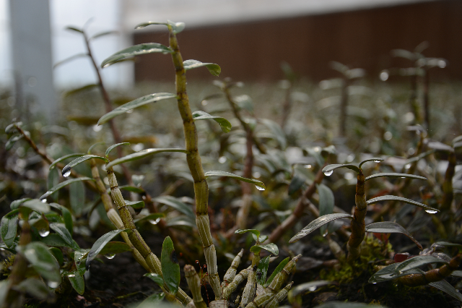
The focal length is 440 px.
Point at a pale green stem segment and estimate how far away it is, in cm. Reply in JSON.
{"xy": [195, 165], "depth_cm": 22.9}
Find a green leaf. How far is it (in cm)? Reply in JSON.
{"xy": [142, 155], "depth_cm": 20.6}
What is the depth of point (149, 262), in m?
0.259
